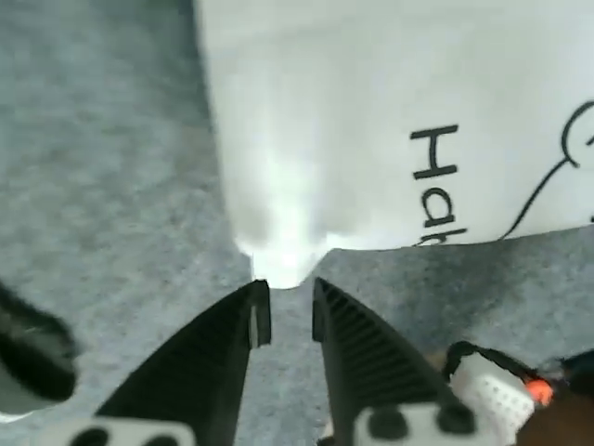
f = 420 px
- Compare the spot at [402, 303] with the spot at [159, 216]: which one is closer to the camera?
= spot at [159, 216]
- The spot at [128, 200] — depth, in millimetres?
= 153
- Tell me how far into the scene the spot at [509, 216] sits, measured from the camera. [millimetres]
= 163
